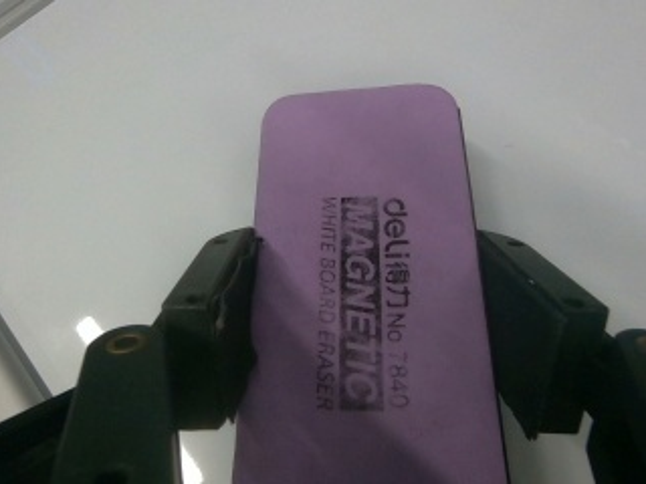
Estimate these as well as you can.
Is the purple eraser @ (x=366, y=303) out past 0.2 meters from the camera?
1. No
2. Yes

1

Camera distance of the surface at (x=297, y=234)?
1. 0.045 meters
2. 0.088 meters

2

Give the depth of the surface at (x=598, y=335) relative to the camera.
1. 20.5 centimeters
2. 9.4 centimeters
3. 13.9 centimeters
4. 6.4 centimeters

4

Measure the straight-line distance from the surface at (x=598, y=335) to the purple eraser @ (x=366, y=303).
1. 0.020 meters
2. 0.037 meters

2

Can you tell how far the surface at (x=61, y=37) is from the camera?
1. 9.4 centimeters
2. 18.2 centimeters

2

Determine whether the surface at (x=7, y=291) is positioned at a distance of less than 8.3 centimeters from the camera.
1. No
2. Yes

1

